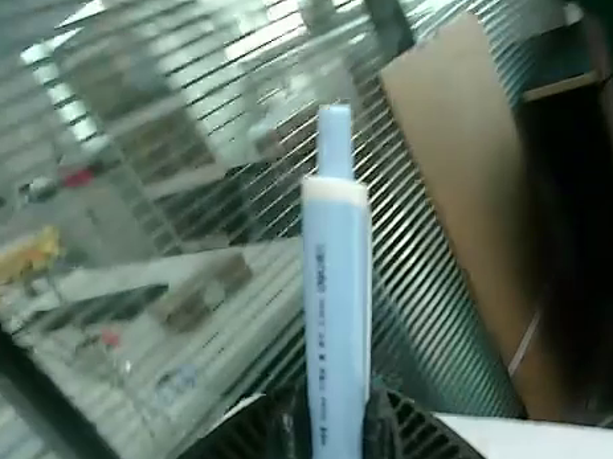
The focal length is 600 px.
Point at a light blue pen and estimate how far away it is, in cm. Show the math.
Location: (331, 312)
Endpoints: (307, 366), (369, 365)
Size in pixels = √((369 - 307)² + (366 - 365)²) = 62 px
Physical size ≈ 1.4 cm
Depth = focal length · physical size / size in pixels = 600 · 1.4 / 62 = 13.5 cm
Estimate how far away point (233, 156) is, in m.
0.902
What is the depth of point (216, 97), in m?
0.886
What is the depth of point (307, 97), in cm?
103.0
